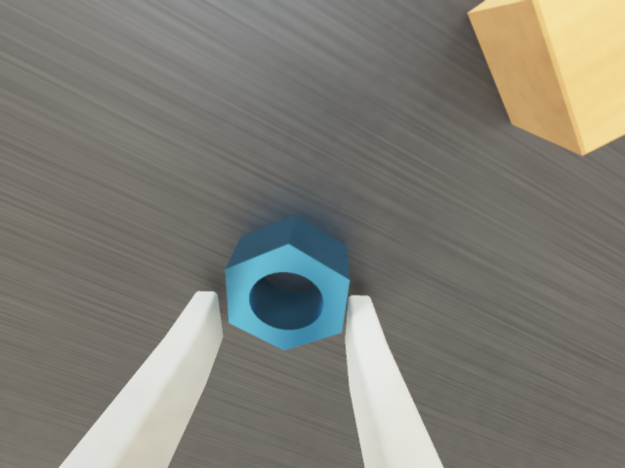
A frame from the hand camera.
Say which is nearer to the lens: the spot at (285, 273) or the cube at (558, 66).
cube at (558, 66)

Q: distance between the nut at (280, 306) and the cube at (558, 66), in centimeters? Number only.
8.5

Compare the spot at (273, 51) with the nut at (280, 306): which one is closer to the camera?
spot at (273, 51)

is the spot at (59, 182) further away than 5.7 cm from cam
Yes.

Kindly provide the distance between the spot at (247, 415) and the spot at (3, 221). Use centimeters. Number only.
11.3

From where the camera stands, is the spot at (247, 415) or the spot at (131, 317) closer?
spot at (131, 317)

